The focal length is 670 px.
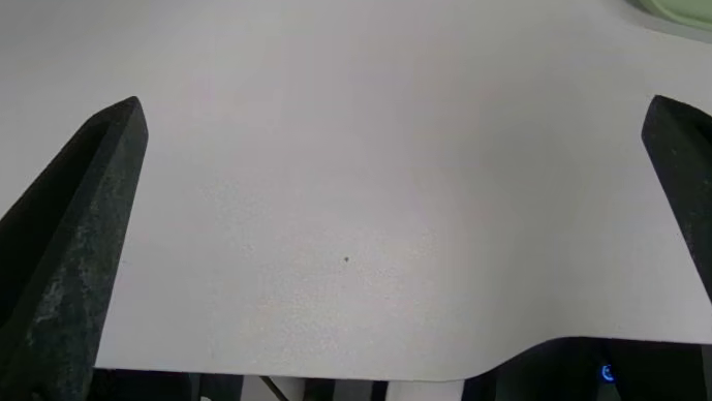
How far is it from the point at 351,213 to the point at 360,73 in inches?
2.23

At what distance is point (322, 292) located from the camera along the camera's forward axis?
279 millimetres

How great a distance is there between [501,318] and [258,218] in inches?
4.68

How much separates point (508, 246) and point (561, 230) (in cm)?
2.6

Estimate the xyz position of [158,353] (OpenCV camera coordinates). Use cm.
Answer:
(-7.8, 6.0, 26.6)

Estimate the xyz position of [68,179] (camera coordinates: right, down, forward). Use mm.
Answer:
(-43, -3, 98)

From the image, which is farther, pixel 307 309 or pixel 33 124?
pixel 307 309

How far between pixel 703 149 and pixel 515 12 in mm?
180

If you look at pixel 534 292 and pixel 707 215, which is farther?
pixel 534 292

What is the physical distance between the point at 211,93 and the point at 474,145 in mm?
111

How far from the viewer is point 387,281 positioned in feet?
0.934

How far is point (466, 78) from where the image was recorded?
0.273 m

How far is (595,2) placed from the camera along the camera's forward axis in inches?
11.04

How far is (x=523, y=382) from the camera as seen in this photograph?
1.519 ft

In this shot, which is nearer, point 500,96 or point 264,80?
point 264,80

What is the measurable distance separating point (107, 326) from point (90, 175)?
17.9cm

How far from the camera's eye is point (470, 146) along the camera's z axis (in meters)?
0.280

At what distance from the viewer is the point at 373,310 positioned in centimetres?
28.6

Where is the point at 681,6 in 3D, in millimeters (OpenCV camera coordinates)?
(143, -85, 288)

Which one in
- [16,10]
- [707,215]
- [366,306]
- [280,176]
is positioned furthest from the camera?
[366,306]

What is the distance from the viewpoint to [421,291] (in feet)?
0.952

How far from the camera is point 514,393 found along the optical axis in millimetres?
460

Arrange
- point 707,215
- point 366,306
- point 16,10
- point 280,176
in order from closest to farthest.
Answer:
point 707,215
point 16,10
point 280,176
point 366,306
